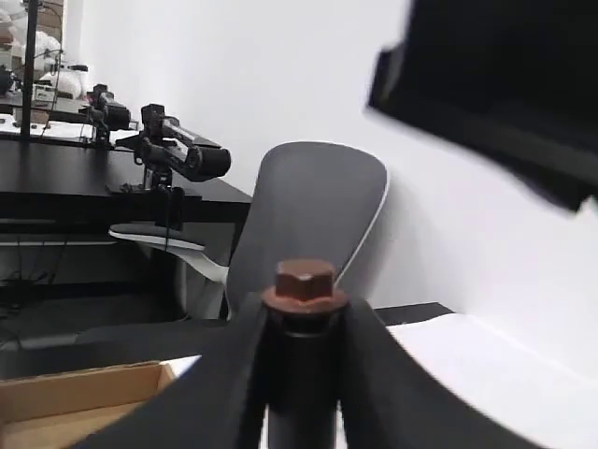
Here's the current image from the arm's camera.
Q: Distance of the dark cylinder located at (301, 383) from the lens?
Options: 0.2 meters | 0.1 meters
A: 0.1 meters
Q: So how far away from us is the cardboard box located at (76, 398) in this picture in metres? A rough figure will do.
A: 0.4 meters
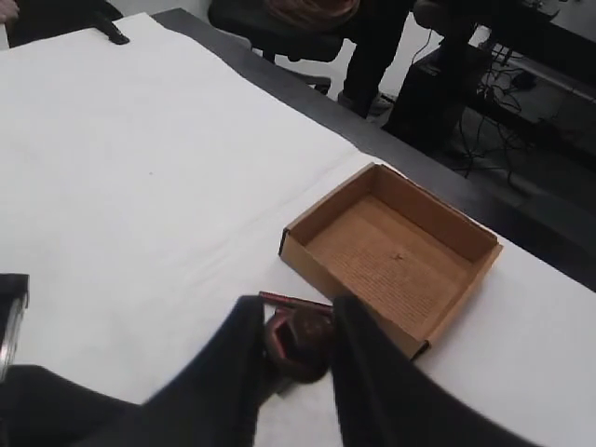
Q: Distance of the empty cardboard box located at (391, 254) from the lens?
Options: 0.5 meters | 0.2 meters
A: 0.5 meters
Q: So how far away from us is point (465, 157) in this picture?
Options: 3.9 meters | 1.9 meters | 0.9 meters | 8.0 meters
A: 1.9 meters
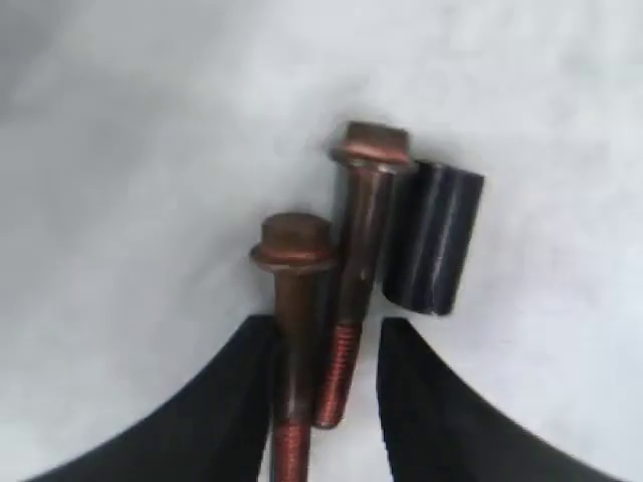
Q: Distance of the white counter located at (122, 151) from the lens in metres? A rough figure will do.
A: 0.1 meters
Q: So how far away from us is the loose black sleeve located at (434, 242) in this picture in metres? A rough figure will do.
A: 0.1 meters
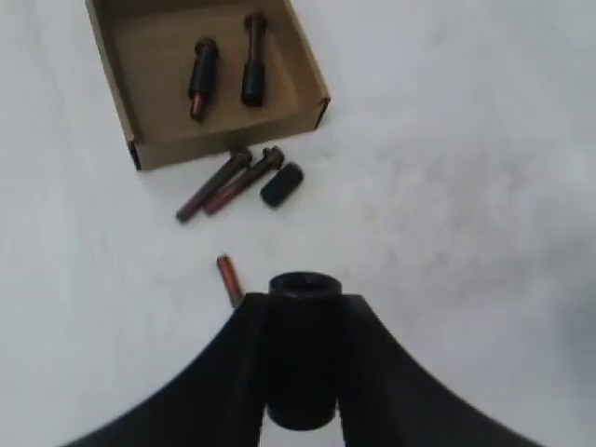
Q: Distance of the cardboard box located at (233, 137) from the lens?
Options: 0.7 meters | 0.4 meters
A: 0.4 meters
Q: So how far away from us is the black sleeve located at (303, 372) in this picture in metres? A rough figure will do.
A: 0.1 meters
